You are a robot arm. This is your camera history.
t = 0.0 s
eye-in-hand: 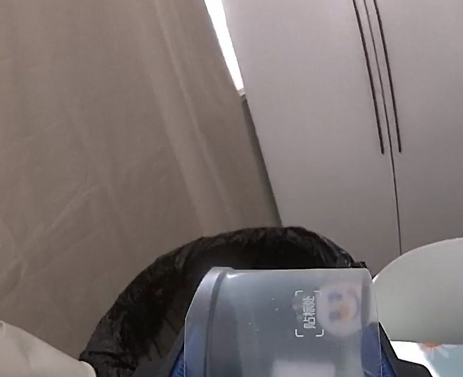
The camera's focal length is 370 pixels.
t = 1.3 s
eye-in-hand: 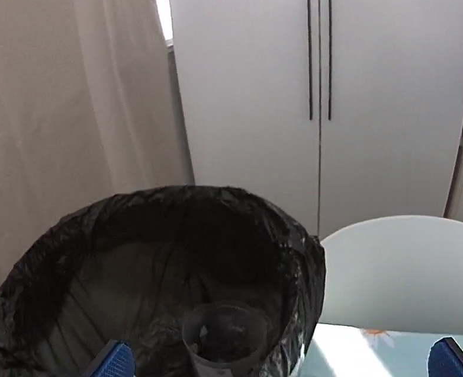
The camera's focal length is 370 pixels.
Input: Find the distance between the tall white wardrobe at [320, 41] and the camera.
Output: Approx. 1.063m
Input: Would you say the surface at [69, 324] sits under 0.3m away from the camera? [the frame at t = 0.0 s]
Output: No
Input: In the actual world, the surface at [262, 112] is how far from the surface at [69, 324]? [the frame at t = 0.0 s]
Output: Approx. 0.993m
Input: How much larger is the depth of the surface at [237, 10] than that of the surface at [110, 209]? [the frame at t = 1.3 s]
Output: Approx. 0.745m
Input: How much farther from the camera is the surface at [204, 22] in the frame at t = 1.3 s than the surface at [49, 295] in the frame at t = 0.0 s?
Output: 0.497m
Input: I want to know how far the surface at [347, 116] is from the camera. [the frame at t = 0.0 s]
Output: Approx. 1.211m
